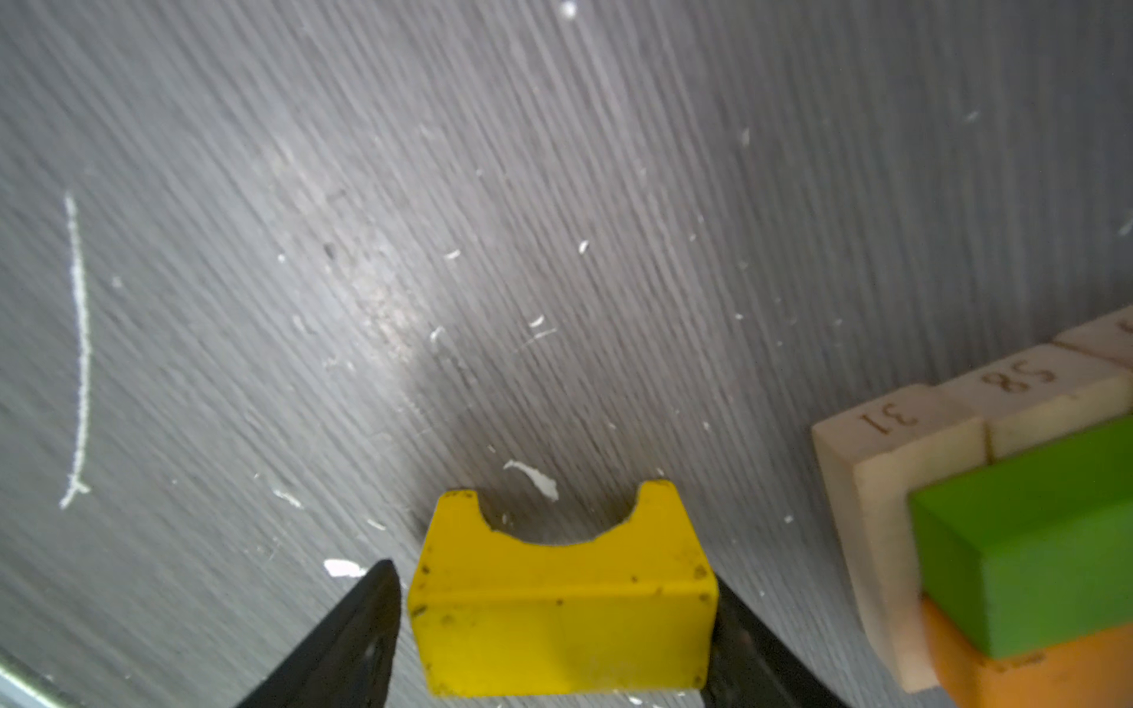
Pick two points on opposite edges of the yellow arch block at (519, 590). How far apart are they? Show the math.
Real size ≈ 5.7 cm
Edge pixels: (408, 595), (716, 583)
Size in pixels = √((716 − 408)² + (595 − 583)²) = 308 px
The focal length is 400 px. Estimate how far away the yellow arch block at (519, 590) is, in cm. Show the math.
Depth = focal length × real size ÷ size in pixels = 400 × 5.7 ÷ 308 = 7.4 cm
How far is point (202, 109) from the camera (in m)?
0.07
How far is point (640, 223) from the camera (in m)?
0.08
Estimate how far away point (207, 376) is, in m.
0.09
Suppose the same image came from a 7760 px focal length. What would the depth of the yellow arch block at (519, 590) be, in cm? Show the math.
Depth = focal length × real size ÷ size in pixels = 7760 × 5.7 ÷ 308 = 143.6 cm
